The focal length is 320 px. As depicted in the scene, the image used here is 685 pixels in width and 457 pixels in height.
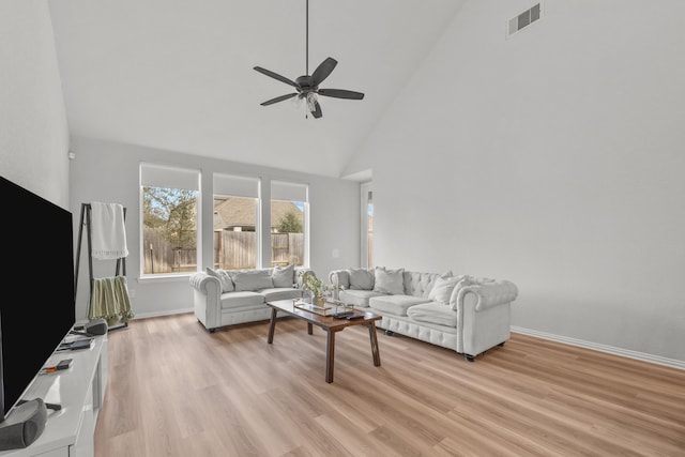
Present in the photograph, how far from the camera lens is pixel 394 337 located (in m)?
4.25

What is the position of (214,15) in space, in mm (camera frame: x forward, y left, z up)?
(3789, 1523, 2537)

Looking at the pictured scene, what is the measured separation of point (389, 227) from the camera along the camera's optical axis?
6.46 metres

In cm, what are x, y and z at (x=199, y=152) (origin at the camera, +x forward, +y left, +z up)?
(561, 252, 134)

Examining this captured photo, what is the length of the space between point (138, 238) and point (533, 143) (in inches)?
241

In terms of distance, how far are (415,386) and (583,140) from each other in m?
3.58

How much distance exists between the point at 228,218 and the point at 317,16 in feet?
12.1

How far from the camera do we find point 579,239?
13.0ft

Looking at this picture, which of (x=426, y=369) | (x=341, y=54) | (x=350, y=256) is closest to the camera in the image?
(x=426, y=369)

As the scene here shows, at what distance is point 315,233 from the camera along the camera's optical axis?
7258 millimetres

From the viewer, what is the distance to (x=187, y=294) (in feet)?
18.3

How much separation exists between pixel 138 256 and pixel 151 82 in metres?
2.67

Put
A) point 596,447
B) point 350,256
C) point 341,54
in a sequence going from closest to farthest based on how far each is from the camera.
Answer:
point 596,447 < point 341,54 < point 350,256

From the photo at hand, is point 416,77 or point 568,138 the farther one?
point 416,77

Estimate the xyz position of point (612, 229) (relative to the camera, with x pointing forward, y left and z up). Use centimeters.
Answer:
(371, -315, -1)

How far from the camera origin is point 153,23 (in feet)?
12.0

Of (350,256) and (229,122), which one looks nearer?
(229,122)

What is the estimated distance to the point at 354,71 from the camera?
17.3 ft

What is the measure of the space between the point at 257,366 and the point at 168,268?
3.15 metres

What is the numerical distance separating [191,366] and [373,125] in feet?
17.9

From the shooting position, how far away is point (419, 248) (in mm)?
5855

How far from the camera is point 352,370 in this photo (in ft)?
10.4

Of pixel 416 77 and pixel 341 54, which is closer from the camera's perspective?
pixel 341 54
